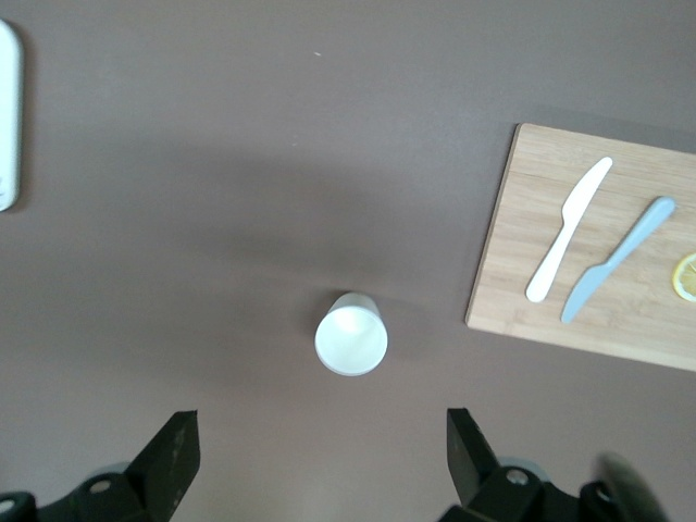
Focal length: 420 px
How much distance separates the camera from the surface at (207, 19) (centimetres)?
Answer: 45.2 cm or so.
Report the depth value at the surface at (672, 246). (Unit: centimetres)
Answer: It's about 46.7 cm away.
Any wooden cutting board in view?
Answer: Yep
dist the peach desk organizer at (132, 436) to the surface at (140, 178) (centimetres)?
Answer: I can't answer that: there isn't a peach desk organizer in the photo.
